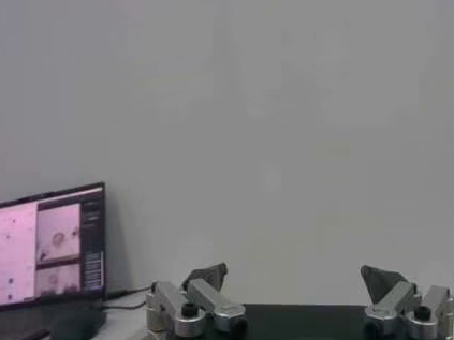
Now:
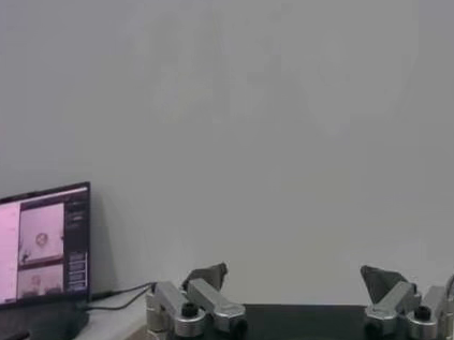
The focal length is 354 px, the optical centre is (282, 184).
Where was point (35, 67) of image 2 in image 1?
[51, 69]
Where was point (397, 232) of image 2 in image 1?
[411, 231]
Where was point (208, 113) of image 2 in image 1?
[221, 113]
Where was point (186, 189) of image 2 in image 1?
[199, 189]
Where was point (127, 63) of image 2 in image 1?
[140, 65]
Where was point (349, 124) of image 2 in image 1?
[362, 124]
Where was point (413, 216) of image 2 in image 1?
[428, 215]
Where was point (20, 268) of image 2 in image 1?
[38, 267]
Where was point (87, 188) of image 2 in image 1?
[102, 188]
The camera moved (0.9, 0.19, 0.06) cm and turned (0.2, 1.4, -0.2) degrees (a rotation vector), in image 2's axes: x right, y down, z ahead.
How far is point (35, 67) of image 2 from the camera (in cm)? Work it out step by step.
Same point in image 1: (51, 69)
Lens distortion: small
With the camera's turn undone = (51, 69) rotated by (-0.2, -1.4, 0.2) degrees = (39, 68)
Shift in x = 39 − 35 = 4 px, too small to triangulate
Estimated depth ≈ 81.3 cm
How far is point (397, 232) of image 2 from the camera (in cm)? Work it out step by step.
Same point in image 1: (411, 231)
Lens distortion: small
With the camera's turn undone = (411, 231) rotated by (-0.2, -1.4, 0.2) degrees = (401, 232)
Shift in x = 401 − 397 = 4 px, too small to triangulate
Estimated depth ≈ 66.2 cm
